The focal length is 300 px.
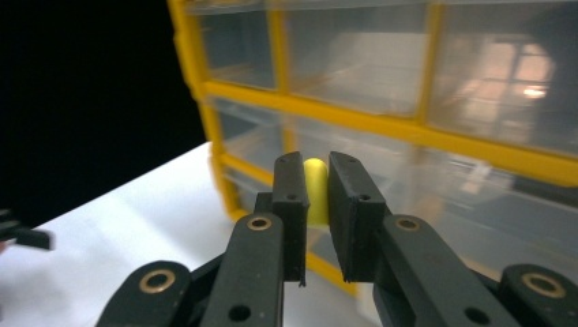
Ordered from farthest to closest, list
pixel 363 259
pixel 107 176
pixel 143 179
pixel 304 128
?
1. pixel 107 176
2. pixel 143 179
3. pixel 304 128
4. pixel 363 259

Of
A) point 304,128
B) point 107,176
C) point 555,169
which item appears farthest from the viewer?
point 107,176

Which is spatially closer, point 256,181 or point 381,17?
point 381,17

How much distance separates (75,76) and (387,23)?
1.05 m

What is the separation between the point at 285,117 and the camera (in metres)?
0.27

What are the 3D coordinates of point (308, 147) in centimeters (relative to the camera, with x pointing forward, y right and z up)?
(26.8, 1.8, 1.4)

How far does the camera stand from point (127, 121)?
3.489 ft

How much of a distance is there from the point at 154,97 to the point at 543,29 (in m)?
1.17

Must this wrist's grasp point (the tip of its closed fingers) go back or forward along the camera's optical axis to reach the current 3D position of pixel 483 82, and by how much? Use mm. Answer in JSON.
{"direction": "forward", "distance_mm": 49}

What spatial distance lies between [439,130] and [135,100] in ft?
3.65

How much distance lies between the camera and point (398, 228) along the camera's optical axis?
0.231 feet

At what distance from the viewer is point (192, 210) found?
47.8 cm

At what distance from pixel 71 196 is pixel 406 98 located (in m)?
1.14

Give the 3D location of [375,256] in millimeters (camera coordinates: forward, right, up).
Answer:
(78, 23, -25)

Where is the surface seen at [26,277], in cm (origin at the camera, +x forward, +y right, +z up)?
(39.0, -34.6, -15.1)

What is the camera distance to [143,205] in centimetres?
50.1

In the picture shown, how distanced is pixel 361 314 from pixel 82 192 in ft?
3.44

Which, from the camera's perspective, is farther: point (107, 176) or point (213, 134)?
point (107, 176)

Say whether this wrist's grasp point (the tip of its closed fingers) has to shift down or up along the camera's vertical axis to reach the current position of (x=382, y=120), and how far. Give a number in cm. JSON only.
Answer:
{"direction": "up", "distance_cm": 3.6}

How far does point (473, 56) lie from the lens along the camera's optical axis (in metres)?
0.16

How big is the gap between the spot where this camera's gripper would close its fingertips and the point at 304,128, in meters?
0.15

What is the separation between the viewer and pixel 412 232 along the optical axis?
0.07 metres

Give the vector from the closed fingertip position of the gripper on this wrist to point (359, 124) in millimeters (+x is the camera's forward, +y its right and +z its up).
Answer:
(103, 43, 35)

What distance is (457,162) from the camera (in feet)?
0.60

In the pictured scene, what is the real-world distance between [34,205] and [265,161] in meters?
0.98

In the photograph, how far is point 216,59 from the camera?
12.37 inches

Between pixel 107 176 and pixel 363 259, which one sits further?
pixel 107 176
